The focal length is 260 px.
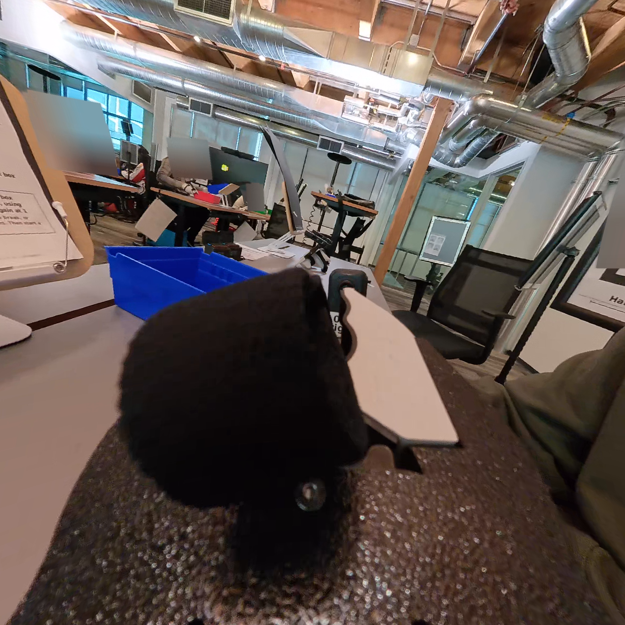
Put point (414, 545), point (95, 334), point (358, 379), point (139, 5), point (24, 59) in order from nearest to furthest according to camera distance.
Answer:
point (414, 545) < point (358, 379) < point (95, 334) < point (139, 5) < point (24, 59)

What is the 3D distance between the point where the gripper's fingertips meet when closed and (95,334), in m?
0.394

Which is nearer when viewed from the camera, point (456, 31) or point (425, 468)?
point (425, 468)

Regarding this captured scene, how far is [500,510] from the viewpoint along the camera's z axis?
0.164 feet

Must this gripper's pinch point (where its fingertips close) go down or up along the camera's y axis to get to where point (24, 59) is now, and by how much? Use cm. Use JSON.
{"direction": "up", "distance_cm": 470.1}

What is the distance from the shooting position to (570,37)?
1.997 m

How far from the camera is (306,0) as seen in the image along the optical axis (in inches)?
128.24

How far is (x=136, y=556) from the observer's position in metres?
0.041

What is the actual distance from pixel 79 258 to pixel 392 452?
44.8cm

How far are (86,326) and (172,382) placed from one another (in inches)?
18.17

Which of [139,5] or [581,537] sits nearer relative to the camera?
[581,537]

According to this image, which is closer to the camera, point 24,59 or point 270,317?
point 270,317

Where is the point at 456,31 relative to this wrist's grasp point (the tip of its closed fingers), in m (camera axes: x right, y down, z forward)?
(1.739, -3.379, 3.015)

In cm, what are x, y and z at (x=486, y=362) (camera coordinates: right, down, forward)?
(202.7, 57.7, 304.9)

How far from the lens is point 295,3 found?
3286 millimetres

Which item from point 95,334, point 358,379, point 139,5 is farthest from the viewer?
point 139,5

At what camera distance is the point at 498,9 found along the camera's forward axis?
7.824 ft

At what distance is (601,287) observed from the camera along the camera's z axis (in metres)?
0.567

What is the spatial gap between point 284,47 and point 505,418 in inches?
168.76

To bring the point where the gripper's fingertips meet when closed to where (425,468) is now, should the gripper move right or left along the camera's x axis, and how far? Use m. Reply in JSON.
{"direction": "right", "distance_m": 0.027}

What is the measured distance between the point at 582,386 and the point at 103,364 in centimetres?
58.5

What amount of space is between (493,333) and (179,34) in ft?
20.944

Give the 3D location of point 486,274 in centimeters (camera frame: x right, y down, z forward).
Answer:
(110.4, -24.1, 166.3)

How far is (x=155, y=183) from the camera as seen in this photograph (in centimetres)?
328.9

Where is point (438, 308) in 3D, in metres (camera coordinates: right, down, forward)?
(0.869, -0.028, 1.807)

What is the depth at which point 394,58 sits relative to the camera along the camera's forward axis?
9.566 feet

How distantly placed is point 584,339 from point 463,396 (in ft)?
11.697
